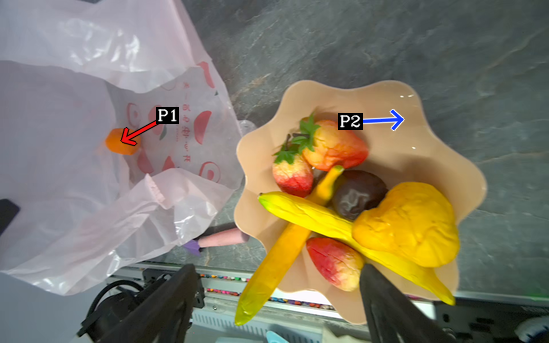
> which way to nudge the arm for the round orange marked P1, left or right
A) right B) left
B
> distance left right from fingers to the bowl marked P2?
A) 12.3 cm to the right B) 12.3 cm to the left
A
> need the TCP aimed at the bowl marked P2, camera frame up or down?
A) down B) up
B
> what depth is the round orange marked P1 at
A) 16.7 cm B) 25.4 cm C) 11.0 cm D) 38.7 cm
D
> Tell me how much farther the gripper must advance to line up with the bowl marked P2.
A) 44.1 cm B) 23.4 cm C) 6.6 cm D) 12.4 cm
D
